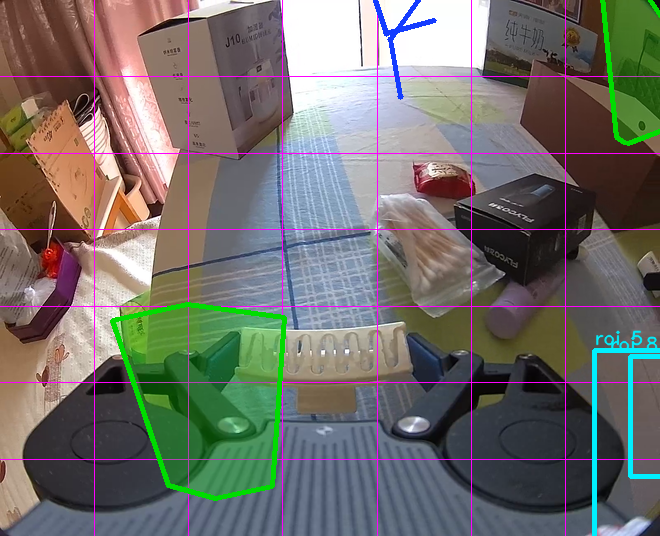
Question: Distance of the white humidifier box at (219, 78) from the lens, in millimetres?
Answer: 269 mm

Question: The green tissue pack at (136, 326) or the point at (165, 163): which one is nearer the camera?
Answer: the green tissue pack at (136, 326)

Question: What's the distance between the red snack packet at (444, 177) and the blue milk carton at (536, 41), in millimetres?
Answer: 537 mm

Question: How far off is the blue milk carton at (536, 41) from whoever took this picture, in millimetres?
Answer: 407 mm

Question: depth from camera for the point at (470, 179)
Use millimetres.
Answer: 287 mm

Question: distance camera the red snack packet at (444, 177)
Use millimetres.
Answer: 273 mm

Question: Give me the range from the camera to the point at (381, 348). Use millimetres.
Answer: 134 mm

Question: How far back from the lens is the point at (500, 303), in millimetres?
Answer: 186 mm

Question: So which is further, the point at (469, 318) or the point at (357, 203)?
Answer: the point at (357, 203)

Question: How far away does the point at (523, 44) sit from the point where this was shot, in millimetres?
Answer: 427 mm

